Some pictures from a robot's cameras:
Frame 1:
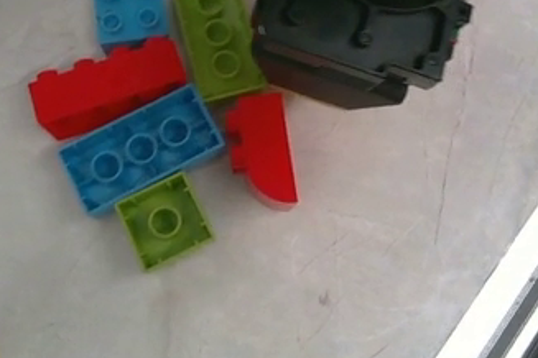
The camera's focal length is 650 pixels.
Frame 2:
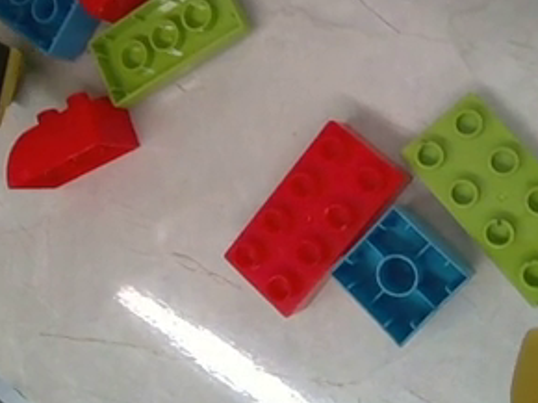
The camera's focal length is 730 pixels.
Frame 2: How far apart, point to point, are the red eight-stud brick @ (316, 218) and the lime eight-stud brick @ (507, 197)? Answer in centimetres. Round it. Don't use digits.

Six centimetres.

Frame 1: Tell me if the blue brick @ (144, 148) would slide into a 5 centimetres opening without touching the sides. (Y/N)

Y.

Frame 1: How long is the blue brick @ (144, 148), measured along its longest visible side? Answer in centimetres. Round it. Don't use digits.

Six centimetres.

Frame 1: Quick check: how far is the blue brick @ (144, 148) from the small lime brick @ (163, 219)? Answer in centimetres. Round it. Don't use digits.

Three centimetres.

